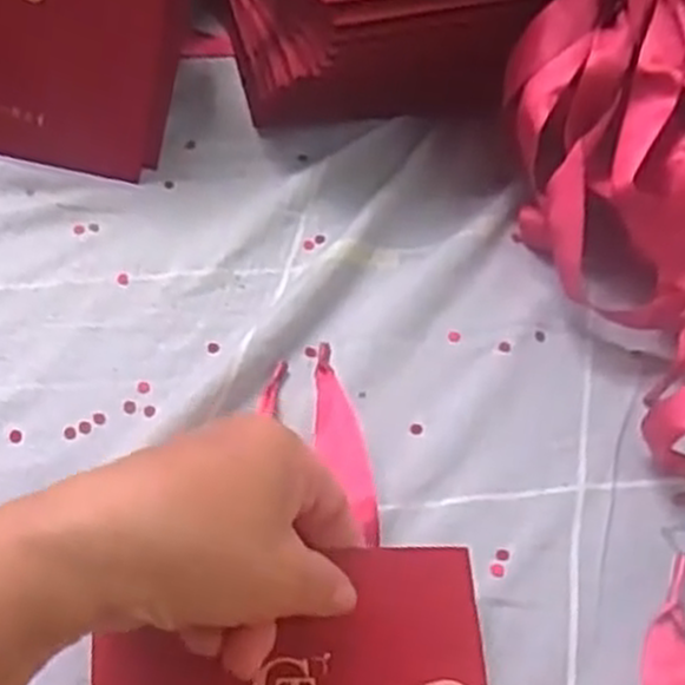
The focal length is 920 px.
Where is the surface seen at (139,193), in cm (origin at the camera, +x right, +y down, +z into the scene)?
(-10.4, -7.4, 47.4)

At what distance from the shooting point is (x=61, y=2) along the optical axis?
462 mm

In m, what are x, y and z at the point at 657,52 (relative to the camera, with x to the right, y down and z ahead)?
(0.138, -0.126, 0.462)

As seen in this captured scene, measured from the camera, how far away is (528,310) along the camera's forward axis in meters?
0.453

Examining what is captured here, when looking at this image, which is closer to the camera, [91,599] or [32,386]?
[91,599]

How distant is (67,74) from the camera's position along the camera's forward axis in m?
0.470

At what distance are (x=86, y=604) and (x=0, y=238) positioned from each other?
259 mm

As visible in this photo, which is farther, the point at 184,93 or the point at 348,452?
the point at 184,93

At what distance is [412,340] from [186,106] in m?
0.193

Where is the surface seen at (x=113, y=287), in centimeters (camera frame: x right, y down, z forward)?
(-10.7, -2.6, 42.8)

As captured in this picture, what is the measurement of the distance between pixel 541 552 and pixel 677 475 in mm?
72

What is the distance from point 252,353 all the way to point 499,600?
14.4 cm

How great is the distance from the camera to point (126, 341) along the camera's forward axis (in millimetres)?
406

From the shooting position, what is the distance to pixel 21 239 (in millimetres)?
441

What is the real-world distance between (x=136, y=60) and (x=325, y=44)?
0.091 meters

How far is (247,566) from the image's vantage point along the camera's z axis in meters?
0.251

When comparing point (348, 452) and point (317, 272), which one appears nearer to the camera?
point (348, 452)

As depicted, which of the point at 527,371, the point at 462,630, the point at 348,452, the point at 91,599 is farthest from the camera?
the point at 527,371

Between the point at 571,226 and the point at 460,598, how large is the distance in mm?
191

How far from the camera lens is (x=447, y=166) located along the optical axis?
521 millimetres

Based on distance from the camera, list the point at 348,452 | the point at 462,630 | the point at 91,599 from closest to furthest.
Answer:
the point at 91,599, the point at 462,630, the point at 348,452

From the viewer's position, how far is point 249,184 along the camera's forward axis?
0.483m

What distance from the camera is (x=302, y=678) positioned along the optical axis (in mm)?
307
